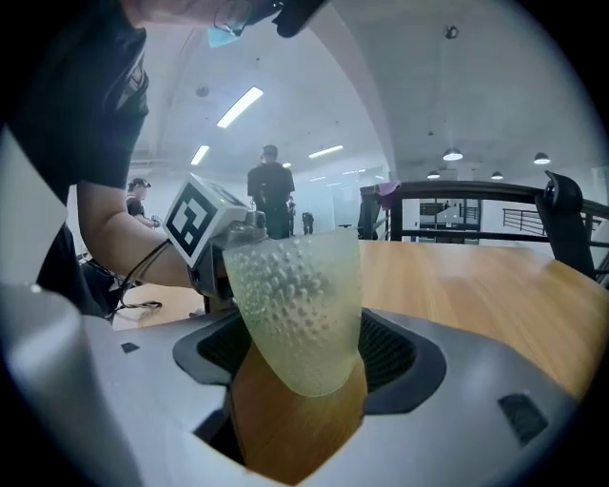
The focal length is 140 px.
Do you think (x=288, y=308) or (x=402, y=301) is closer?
(x=288, y=308)

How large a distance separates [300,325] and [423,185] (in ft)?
2.634

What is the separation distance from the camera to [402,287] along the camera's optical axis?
0.736ft

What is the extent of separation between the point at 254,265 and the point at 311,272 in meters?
0.026

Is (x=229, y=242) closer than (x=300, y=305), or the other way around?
(x=300, y=305)

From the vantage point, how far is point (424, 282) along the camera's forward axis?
0.733 ft

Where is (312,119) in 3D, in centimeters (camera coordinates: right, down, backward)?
(18.6, -306.3, -299.1)

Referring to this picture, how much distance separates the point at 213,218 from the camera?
101mm

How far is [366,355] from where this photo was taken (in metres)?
0.066

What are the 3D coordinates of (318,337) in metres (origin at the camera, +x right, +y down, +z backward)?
(0.006, 0.046, -0.060)

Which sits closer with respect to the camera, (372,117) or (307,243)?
(307,243)

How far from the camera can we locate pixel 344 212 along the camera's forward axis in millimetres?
5081

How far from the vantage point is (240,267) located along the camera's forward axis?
6.6 centimetres

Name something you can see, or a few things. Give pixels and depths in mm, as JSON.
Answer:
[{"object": "cup", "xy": [297, 305], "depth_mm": 61}]

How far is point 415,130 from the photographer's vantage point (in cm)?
273.6

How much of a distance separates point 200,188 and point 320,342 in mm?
140

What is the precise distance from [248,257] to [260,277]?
11 millimetres

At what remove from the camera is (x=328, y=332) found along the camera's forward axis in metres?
0.061
